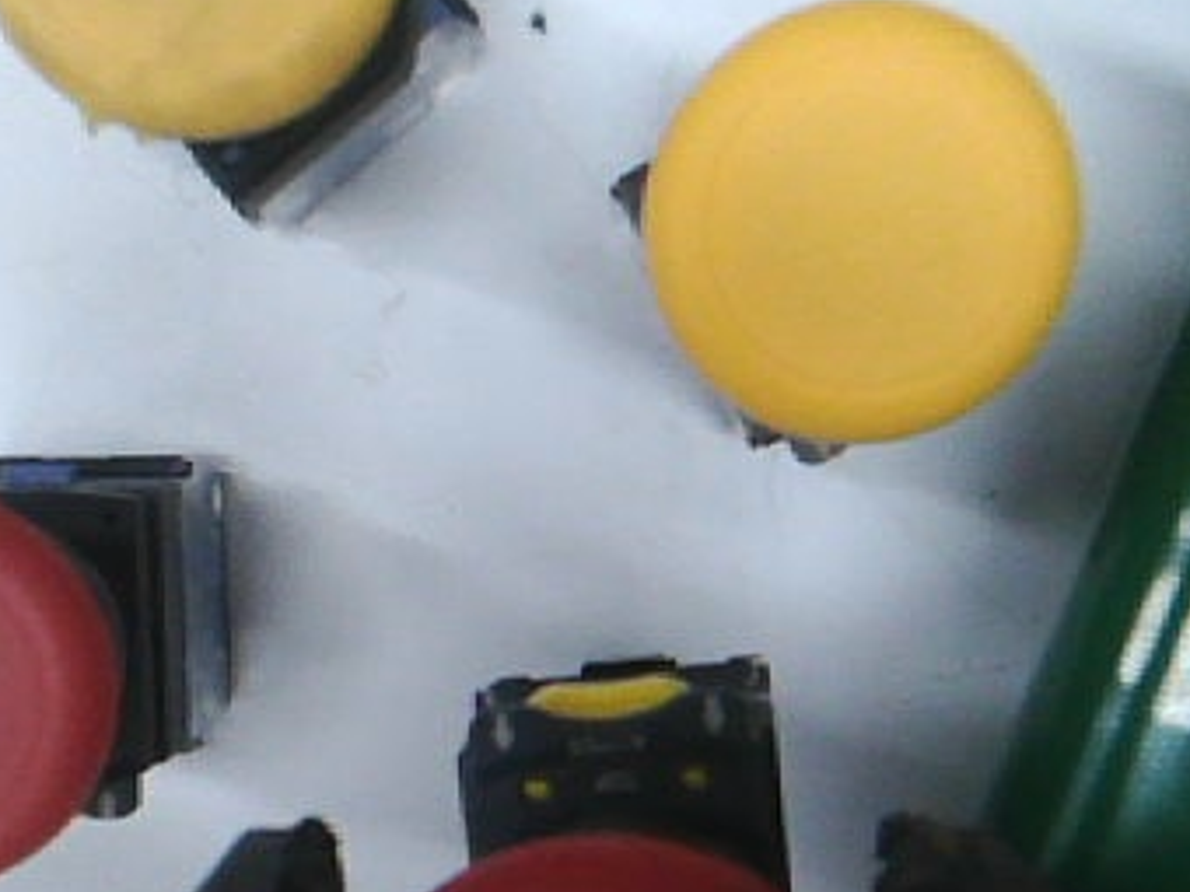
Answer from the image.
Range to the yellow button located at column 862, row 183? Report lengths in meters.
0.150 m.
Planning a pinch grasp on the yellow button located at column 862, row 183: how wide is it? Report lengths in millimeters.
38 mm.
